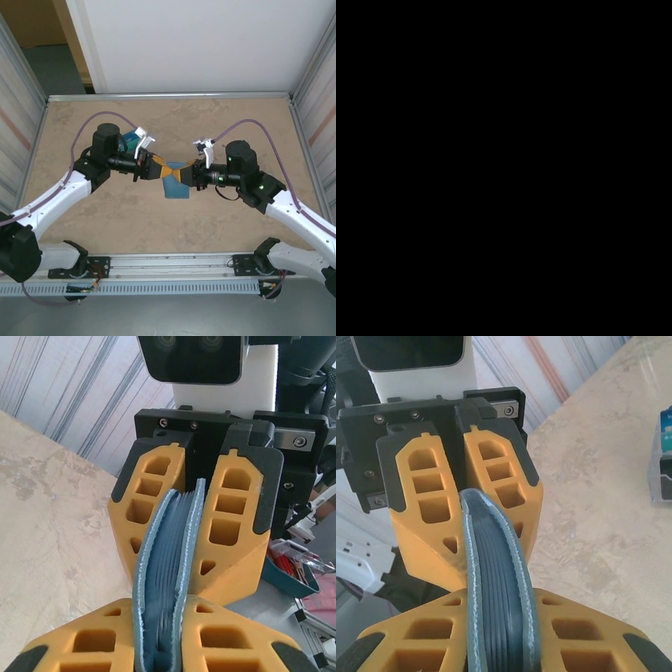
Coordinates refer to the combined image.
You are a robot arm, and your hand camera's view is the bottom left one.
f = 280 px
- Euclidean distance to the card holder at x=169, y=551 from fingertips: 23 mm
